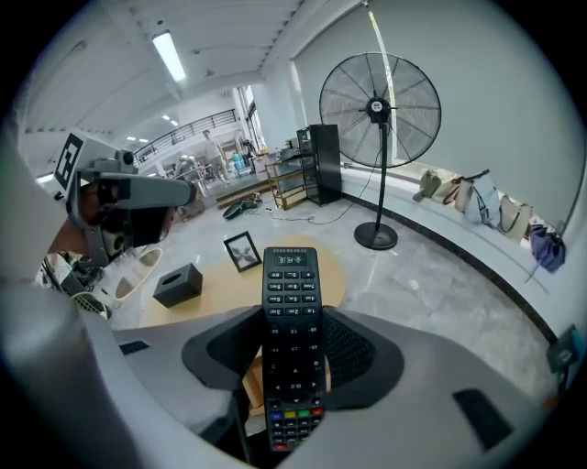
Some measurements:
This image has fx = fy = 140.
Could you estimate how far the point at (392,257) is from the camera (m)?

About 1.01 m

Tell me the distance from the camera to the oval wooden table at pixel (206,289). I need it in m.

About 0.53 m

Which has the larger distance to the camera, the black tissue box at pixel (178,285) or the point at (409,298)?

The point at (409,298)

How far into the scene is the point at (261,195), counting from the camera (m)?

About 3.01 m

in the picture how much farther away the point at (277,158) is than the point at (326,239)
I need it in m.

About 0.53 m

